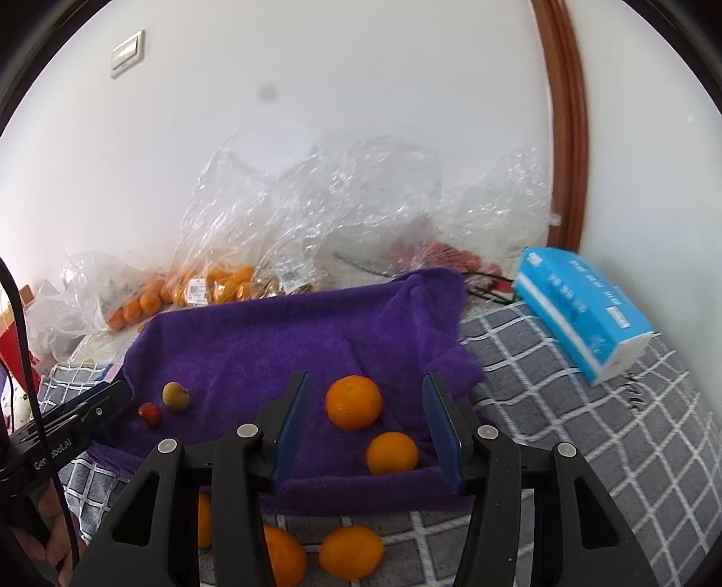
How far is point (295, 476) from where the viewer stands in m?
0.157

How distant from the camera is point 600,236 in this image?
355mm

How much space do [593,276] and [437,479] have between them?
9.70 inches

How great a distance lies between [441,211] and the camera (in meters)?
0.381

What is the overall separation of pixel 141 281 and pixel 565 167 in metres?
0.768

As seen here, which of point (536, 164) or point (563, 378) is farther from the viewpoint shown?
point (536, 164)

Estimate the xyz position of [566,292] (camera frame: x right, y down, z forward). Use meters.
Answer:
(0.185, -0.014, 0.208)

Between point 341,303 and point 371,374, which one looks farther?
point 341,303

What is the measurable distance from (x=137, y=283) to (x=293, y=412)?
0.433m

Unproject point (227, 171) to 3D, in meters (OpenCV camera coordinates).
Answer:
(-0.178, -0.174, 0.294)

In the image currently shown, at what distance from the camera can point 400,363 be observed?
237mm

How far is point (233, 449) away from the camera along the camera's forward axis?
0.063 metres

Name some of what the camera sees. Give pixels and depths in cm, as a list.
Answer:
- smaller orange (391, 453): 14.4 cm
- large orange (354, 402): 17.8 cm
- checked cloth (564, 407): 16.4 cm

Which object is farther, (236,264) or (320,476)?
(236,264)

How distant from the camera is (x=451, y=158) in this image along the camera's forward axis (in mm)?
389

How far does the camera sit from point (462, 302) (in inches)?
11.40

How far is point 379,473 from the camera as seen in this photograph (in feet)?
0.456

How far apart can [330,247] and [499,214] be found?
0.797 feet
